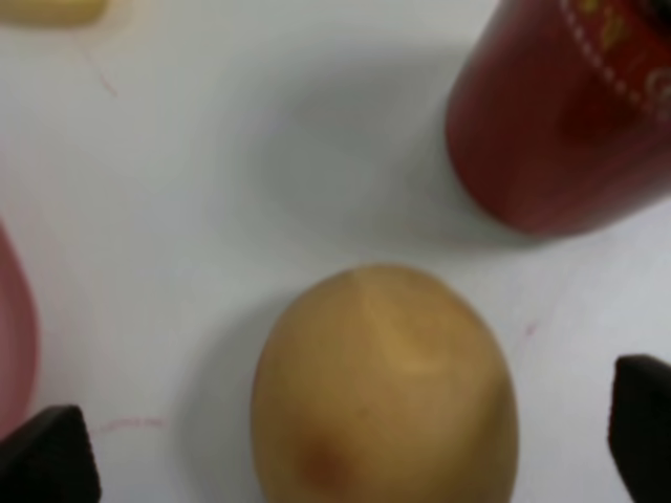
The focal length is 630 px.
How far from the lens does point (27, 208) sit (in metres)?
0.172

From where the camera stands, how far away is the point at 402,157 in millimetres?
190

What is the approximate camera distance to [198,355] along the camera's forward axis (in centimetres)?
17.0

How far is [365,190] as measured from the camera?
187 millimetres

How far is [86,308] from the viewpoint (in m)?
0.169

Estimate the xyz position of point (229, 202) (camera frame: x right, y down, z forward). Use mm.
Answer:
(-32, -15, 181)

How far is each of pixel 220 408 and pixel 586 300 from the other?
0.109m

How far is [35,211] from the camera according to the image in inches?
6.78

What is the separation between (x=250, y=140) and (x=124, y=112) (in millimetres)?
36

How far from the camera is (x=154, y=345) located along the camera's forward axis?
0.169 m

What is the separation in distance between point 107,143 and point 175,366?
66 millimetres

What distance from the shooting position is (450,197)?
190mm

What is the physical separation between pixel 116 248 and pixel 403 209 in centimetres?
8.1

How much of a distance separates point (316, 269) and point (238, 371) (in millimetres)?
35

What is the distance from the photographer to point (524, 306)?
0.610 feet

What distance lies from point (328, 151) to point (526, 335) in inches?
3.10

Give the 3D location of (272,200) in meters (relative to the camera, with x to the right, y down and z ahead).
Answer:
(-0.020, -0.016, 0.183)

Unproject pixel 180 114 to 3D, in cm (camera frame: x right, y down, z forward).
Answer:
(-4.7, -4.1, 18.5)
